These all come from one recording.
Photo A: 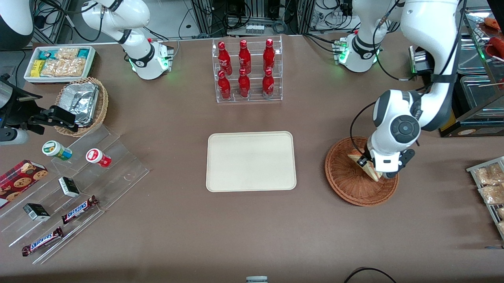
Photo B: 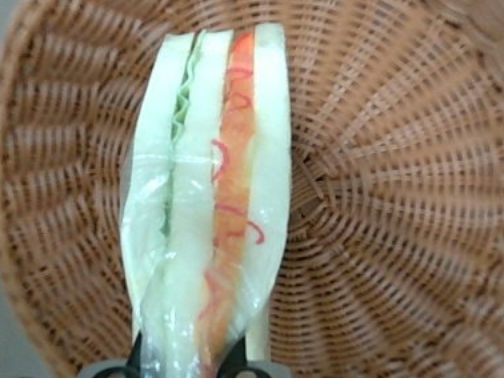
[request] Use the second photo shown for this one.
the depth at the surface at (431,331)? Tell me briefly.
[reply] About 268 millimeters.
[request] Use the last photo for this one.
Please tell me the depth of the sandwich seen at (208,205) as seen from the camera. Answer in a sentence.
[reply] Its depth is about 148 millimeters.
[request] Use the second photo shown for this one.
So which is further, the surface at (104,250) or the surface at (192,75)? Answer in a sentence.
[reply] The surface at (104,250) lies farther out.
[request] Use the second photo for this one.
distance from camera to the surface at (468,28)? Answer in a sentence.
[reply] That's 233 millimeters.
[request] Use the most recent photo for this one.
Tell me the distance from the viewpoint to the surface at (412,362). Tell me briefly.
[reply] Depth: 267 millimeters.
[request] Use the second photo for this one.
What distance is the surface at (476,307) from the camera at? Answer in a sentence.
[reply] Its depth is about 261 millimeters.
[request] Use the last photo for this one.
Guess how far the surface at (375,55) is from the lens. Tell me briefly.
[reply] Somewhere near 245 millimeters.
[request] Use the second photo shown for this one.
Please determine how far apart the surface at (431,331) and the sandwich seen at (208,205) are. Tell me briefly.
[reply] Around 173 millimeters, point to point.
